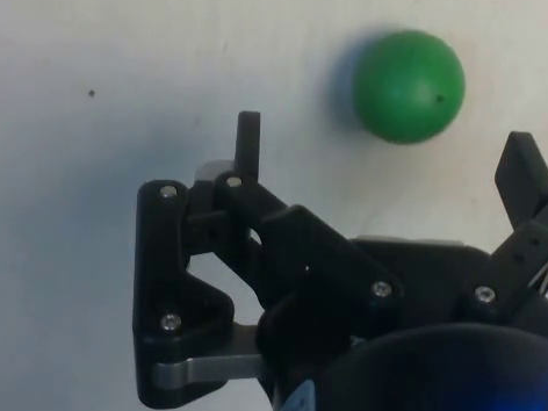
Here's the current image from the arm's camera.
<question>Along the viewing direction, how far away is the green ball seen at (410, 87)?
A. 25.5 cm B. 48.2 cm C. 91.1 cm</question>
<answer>A. 25.5 cm</answer>
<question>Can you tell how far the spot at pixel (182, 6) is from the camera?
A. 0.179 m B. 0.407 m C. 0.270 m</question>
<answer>C. 0.270 m</answer>
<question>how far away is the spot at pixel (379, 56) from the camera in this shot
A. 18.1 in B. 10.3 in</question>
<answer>B. 10.3 in</answer>
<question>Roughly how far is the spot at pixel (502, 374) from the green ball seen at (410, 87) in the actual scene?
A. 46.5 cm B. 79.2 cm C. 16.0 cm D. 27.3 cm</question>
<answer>C. 16.0 cm</answer>
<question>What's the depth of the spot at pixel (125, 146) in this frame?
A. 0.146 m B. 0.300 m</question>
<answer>B. 0.300 m</answer>
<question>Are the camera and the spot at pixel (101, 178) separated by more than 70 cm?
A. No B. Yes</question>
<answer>A. No</answer>
